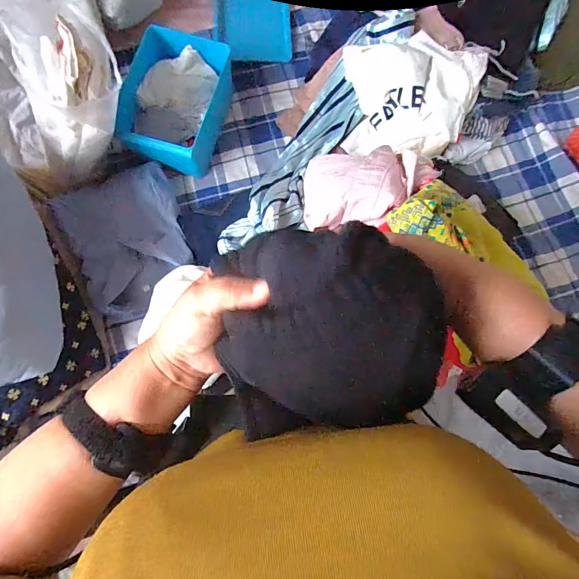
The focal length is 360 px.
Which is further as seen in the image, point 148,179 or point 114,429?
point 148,179

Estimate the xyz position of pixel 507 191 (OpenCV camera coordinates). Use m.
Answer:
(0.530, -0.237, 0.863)

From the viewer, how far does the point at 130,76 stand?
761 millimetres

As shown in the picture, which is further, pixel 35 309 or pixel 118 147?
pixel 118 147

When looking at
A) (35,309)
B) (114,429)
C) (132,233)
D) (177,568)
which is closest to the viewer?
(177,568)

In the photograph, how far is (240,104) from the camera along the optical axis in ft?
2.884

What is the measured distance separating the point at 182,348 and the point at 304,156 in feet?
2.232

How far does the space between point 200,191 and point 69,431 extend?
654 millimetres

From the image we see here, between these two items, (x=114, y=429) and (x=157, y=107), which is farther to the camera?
(x=157, y=107)

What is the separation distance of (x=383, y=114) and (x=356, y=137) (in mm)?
73

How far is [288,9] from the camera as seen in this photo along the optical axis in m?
0.918

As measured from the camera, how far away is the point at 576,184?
849 mm

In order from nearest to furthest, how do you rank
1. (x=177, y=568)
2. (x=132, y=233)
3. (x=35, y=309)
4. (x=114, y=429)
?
(x=177, y=568) < (x=114, y=429) < (x=35, y=309) < (x=132, y=233)

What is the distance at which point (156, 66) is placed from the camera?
77.5cm

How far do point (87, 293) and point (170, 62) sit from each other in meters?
0.532

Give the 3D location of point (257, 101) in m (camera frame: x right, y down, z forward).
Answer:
(-0.079, -0.469, 0.887)

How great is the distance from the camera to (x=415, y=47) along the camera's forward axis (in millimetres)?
770

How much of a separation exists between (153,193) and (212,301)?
62.2 centimetres

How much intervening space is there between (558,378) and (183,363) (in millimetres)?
269

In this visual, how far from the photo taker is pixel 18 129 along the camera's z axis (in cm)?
81.5

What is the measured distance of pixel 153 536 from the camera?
0.165m

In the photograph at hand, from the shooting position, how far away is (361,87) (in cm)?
80.5

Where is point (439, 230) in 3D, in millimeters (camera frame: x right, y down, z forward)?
(214, -84, 508)
